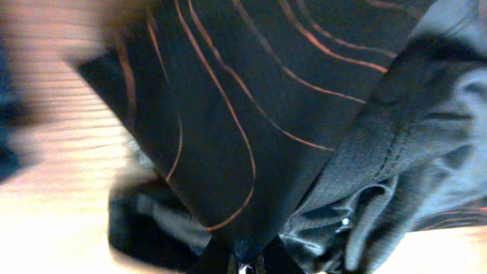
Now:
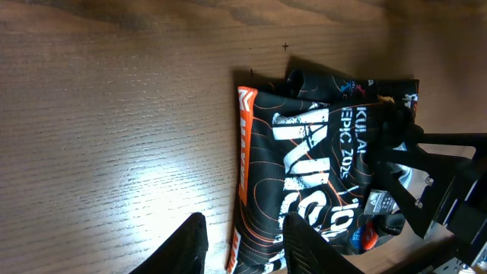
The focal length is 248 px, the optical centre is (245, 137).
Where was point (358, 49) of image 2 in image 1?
out of view
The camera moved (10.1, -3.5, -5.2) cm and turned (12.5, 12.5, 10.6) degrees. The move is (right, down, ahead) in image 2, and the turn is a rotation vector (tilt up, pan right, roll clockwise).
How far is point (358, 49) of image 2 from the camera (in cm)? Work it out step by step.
In image 1: out of view, so can't triangulate
Estimated depth: about 25.0 cm
